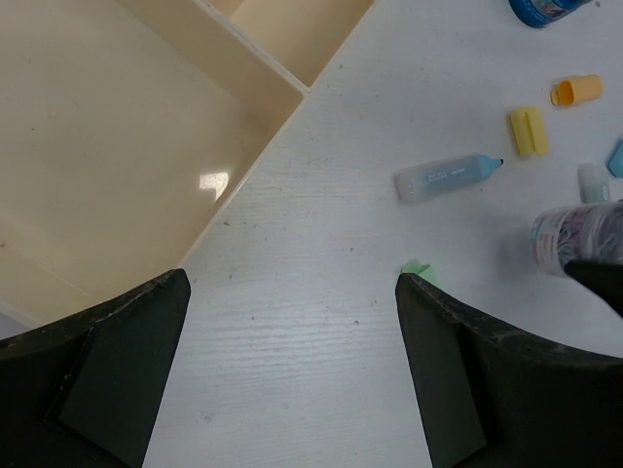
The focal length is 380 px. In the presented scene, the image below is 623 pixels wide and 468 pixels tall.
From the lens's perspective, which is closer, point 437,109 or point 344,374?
point 344,374

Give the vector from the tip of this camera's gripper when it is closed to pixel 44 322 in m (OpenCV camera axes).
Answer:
(-0.114, 0.022, 0.023)

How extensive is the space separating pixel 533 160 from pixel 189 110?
30.2 cm

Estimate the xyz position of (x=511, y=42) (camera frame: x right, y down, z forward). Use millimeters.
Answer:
(186, -175, 339)

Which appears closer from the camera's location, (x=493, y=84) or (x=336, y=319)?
(x=336, y=319)

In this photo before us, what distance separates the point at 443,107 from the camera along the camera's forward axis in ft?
1.036

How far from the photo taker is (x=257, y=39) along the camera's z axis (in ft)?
0.870

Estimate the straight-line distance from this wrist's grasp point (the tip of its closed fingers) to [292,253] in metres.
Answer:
0.125

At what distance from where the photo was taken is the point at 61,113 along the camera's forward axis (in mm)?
227

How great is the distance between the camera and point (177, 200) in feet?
0.814

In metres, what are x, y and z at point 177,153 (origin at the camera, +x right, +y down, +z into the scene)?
(-0.082, -0.055, 0.248)

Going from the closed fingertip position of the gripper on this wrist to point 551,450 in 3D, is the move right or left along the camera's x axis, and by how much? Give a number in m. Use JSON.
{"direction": "right", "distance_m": 0.045}

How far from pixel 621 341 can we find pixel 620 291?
0.674 feet

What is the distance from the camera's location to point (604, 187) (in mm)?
357

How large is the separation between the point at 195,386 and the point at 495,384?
224 mm

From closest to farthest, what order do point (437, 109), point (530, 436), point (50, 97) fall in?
point (530, 436) < point (50, 97) < point (437, 109)

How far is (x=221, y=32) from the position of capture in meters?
0.195

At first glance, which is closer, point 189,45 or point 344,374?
point 189,45

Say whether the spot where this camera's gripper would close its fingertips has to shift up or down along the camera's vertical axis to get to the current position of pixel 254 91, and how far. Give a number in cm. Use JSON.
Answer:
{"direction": "up", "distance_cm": 10.6}

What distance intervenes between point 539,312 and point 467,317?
0.311 m

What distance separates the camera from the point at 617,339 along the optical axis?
1.246 feet

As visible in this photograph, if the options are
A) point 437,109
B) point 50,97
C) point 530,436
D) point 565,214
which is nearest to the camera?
point 530,436

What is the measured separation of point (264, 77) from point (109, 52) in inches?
4.16

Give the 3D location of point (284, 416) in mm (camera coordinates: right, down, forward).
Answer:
(-14, 128, 273)

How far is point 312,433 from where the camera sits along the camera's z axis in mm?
279

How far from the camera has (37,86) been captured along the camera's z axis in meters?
0.223

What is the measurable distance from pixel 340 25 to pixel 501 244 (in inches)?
8.89
